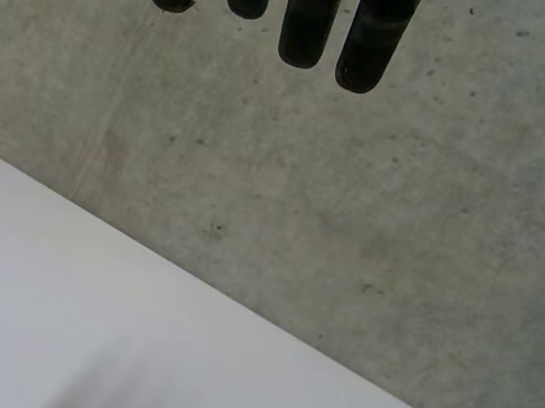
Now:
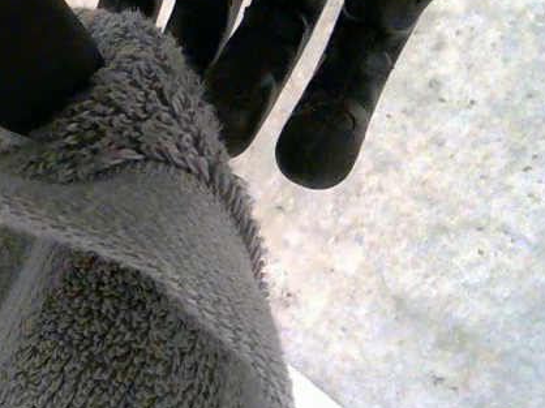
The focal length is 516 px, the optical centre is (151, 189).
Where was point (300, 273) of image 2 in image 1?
[227, 203]
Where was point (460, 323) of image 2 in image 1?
[382, 231]
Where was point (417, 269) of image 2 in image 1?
[338, 184]
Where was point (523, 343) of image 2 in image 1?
[438, 241]
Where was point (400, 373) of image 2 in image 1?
[332, 286]
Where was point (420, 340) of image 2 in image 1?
[347, 253]
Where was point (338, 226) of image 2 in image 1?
[259, 152]
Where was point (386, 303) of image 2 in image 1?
[312, 221]
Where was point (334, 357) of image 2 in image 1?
[269, 281]
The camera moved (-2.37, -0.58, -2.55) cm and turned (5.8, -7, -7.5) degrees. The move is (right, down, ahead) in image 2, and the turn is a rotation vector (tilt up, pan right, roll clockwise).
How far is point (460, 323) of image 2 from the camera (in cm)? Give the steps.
Match in image 1: (382, 231)
Lens distortion: small
With the camera's turn undone = (382, 231) rotated by (-5.8, 7, 7.5) degrees = (455, 326)
Parallax in x = 455 - 460 = -5 px, too small to triangulate
Depth by eye ~ 61.2 cm
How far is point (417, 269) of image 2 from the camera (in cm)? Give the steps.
Match in image 1: (338, 184)
Lens distortion: small
With the camera's turn undone = (338, 184) rotated by (-5.8, 7, 7.5) degrees = (410, 268)
Parallax in x = 410 - 417 = -7 px, too small to triangulate
Depth by eye ~ 63.2 cm
